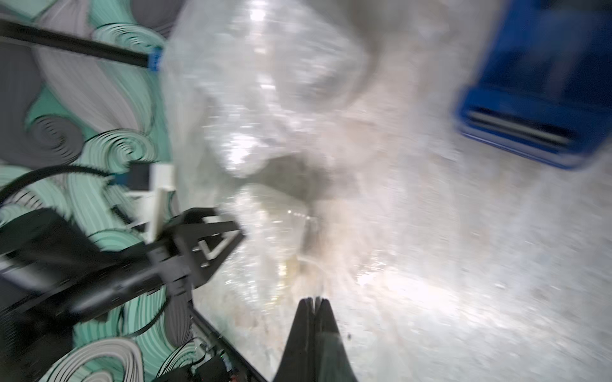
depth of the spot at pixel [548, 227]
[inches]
Looks like 4.9 inches.
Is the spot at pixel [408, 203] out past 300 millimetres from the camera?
no
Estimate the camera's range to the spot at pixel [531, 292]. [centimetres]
The depth is 13.3 centimetres.
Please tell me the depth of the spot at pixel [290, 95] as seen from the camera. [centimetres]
It's about 15.2 centimetres away.
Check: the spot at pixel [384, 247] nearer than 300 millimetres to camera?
yes
